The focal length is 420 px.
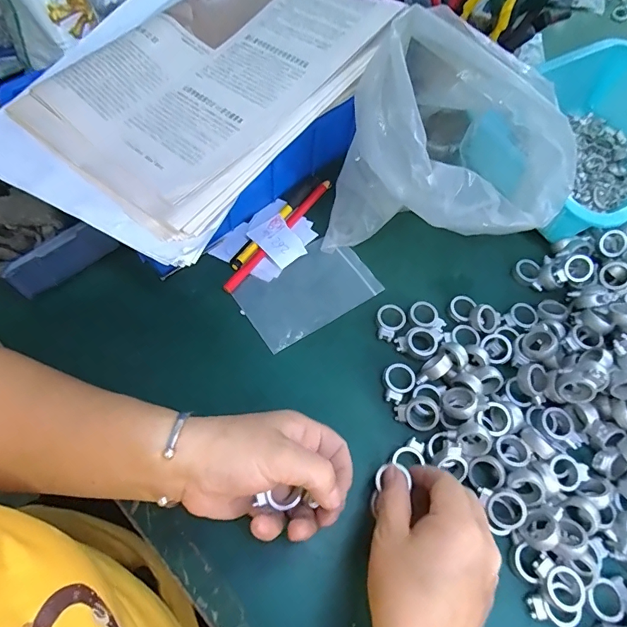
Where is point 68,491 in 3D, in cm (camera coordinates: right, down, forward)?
(-15.4, 11.2, 26.7)

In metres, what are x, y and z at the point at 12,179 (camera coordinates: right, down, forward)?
(-0.235, -0.105, 0.331)

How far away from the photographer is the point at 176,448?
0.804ft

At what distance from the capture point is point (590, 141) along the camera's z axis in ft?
1.66

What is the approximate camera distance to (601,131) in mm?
511

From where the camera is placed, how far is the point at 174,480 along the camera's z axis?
24.6cm

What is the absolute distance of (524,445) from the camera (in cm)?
32.8

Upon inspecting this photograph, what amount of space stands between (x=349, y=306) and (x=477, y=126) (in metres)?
0.20

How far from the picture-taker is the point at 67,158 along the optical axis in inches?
12.97

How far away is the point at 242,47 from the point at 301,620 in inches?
17.54

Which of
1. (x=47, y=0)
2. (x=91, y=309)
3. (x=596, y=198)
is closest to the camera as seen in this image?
(x=91, y=309)

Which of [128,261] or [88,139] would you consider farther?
[128,261]

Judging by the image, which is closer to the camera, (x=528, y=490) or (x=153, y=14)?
(x=528, y=490)

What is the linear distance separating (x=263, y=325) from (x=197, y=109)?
18.5 cm

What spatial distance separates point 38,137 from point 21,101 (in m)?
0.04

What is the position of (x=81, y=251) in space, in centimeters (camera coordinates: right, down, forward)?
(-20.0, -5.3, 36.5)

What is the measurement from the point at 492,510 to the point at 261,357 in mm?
210

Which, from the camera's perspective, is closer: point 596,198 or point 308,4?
point 308,4

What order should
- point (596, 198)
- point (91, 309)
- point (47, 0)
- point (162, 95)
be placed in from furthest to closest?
point (47, 0) → point (596, 198) → point (91, 309) → point (162, 95)

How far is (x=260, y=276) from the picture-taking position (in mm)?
397

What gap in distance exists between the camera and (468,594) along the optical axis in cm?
22.6

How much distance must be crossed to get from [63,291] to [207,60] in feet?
0.79

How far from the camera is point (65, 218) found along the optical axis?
349 mm
